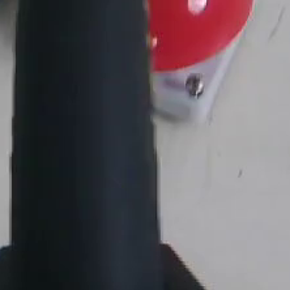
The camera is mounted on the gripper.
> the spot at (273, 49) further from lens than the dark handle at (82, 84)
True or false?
true
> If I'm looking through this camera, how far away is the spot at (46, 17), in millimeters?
around 90 millimeters
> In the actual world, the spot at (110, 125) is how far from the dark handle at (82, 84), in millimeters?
around 7 millimeters
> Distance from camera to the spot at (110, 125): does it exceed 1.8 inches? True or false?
true
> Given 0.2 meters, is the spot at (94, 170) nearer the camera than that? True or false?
true
